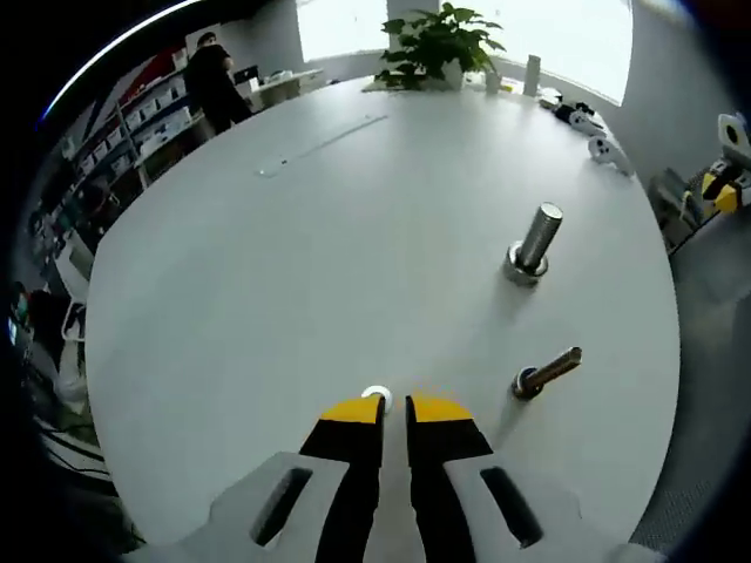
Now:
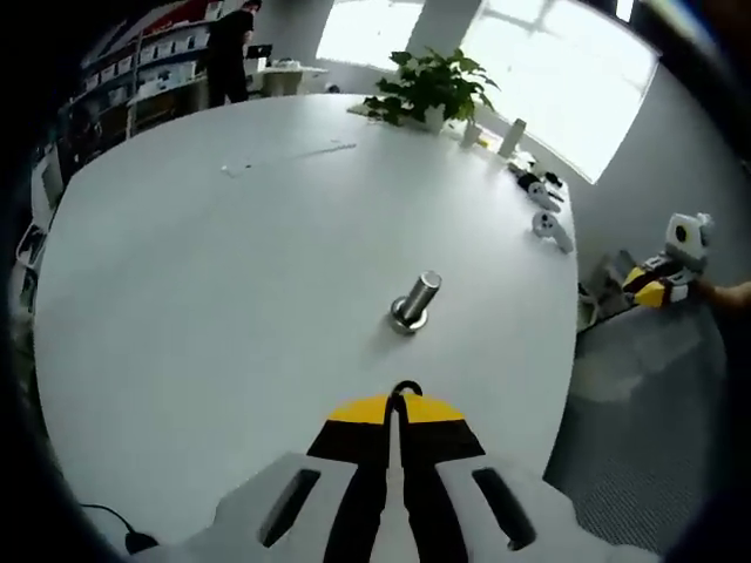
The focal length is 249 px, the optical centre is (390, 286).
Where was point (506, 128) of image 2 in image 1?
[520, 69]
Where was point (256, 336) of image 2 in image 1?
[354, 330]
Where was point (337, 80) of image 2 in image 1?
[335, 74]
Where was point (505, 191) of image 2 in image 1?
[547, 127]
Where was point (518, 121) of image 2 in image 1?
[531, 58]
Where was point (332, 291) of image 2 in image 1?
[430, 256]
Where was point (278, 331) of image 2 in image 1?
[381, 317]
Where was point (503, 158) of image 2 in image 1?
[532, 97]
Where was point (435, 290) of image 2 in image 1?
[559, 222]
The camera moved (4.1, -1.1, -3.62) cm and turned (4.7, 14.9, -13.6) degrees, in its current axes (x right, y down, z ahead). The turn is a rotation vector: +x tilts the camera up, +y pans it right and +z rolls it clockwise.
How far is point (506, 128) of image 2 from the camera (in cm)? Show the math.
Same point in image 1: (520, 69)
Lens distortion: too large to triangulate
Depth ≈ 179.0 cm
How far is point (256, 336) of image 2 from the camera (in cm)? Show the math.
Same point in image 1: (354, 330)
Lens distortion: too large to triangulate
Depth ≈ 19.1 cm
